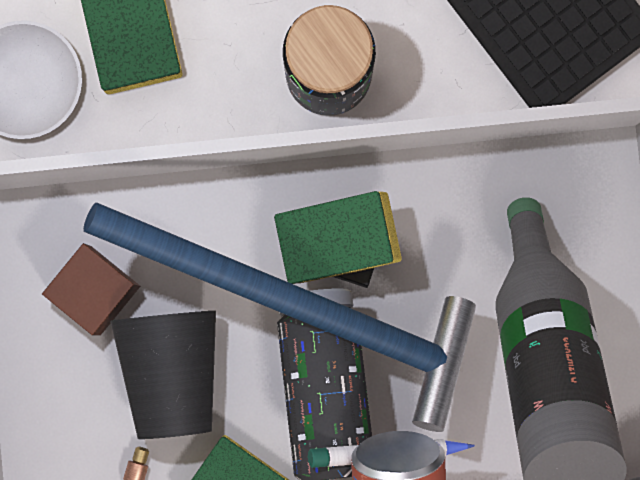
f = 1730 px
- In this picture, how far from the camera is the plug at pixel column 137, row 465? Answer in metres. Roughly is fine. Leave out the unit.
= 1.5
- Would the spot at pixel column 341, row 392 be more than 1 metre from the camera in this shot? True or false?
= true
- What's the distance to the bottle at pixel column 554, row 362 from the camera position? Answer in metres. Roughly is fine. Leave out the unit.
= 1.3
